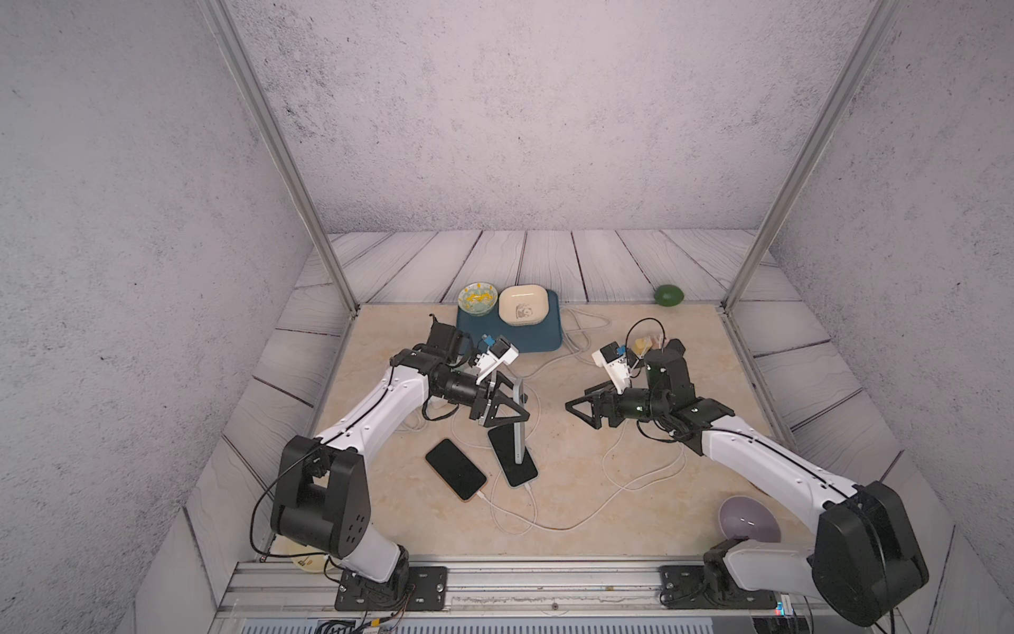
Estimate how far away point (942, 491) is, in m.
0.647
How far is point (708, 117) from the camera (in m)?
0.865
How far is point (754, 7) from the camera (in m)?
0.725
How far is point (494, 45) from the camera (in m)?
0.767
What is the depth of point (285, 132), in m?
0.879
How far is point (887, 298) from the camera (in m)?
0.735
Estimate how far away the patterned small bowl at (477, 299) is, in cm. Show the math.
Opposite edges: (457, 299), (497, 299)
Physical size ≈ 11.9 cm
Apparent size = 497 − 457 = 40 px
Focal length ≈ 400 px
Distance from the camera = focal length × physical size / apparent size = 400 × 11.9 / 40 = 119.0 cm
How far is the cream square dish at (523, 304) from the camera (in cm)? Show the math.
Opposite edges: (523, 282), (523, 326)
Physical size ≈ 13.6 cm
Apparent size = 326 − 282 = 44 px
Distance from the camera = focal length × physical size / apparent size = 400 × 13.6 / 44 = 123.6 cm
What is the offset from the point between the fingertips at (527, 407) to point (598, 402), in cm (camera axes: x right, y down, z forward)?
12.5, -1.4, -3.4
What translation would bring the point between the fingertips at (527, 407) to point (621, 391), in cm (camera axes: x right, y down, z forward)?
17.3, -3.0, -0.9
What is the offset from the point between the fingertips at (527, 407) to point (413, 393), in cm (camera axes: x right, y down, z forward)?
-17.0, -4.8, -15.3
